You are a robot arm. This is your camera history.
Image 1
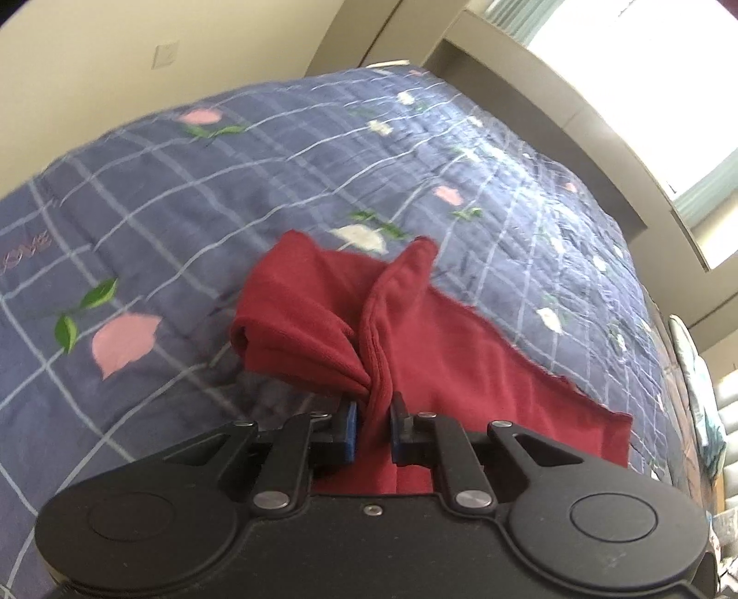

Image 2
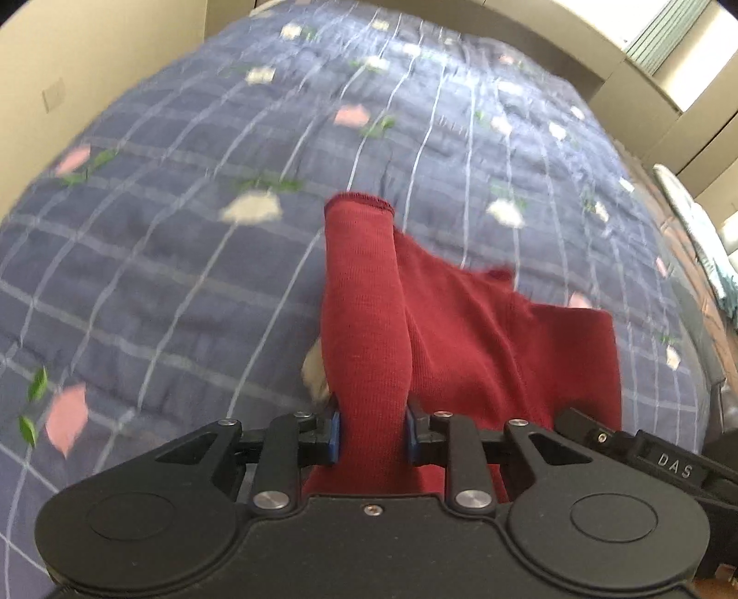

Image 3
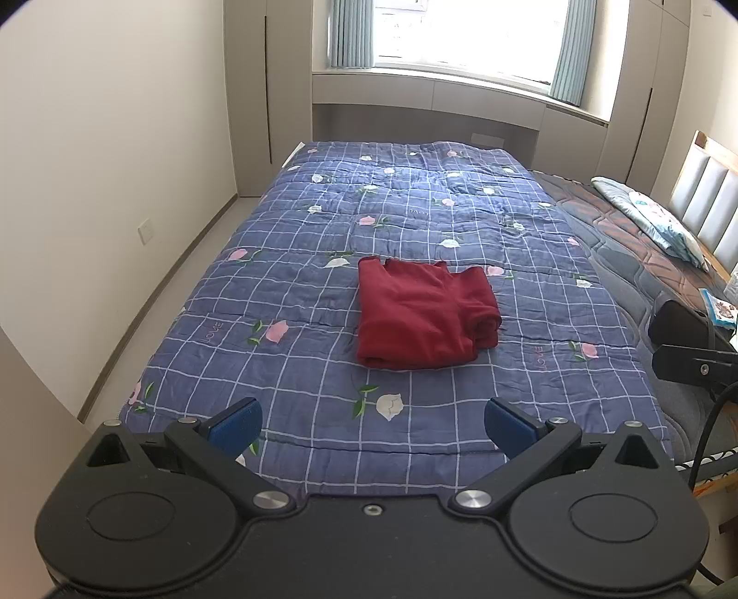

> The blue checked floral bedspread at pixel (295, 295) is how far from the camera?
Approximately 0.671 m.
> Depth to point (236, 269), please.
Approximately 0.719 m.
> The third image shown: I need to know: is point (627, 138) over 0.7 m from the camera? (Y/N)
Y.
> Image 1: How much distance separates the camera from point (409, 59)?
Approximately 1.307 m.
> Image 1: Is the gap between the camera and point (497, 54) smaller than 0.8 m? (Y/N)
N.
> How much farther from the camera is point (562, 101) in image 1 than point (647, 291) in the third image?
0.342 m.
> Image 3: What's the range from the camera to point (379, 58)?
Approximately 2.036 m.
